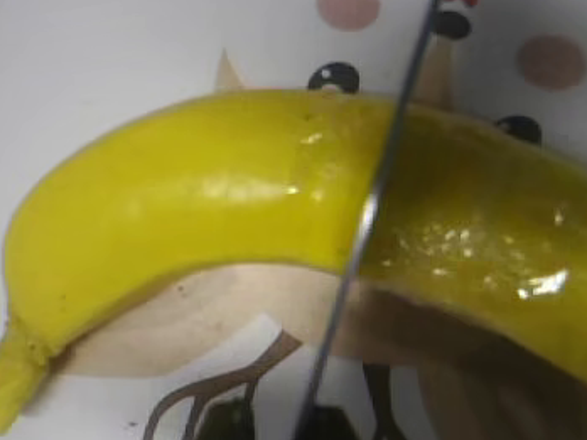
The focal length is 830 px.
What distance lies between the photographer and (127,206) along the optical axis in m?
0.151

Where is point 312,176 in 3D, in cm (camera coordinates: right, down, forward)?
(0.3, -0.8, 14.4)

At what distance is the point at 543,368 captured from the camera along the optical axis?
0.173 m

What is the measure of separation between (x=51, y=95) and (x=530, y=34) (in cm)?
10.3

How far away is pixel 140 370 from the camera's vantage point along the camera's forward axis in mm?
181

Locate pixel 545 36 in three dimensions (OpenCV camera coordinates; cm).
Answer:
(5.1, -3.7, 17.3)

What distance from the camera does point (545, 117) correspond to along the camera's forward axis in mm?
173

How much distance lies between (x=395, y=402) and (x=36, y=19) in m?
0.115

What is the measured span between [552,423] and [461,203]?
0.060 m

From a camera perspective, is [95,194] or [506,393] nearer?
[95,194]

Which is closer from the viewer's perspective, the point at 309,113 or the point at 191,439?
the point at 309,113

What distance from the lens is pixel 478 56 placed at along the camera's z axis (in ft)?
0.572

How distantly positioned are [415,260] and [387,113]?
0.086 ft

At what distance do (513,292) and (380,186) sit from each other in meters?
0.029

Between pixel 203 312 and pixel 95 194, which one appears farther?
pixel 203 312

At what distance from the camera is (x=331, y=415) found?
0.380 feet

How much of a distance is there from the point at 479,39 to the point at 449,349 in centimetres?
6.4

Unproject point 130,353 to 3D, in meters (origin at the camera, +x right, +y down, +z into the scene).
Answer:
(-0.036, 0.030, 0.181)

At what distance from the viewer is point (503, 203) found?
14.1 centimetres

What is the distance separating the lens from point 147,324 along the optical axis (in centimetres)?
18.1

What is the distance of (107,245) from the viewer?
0.503ft
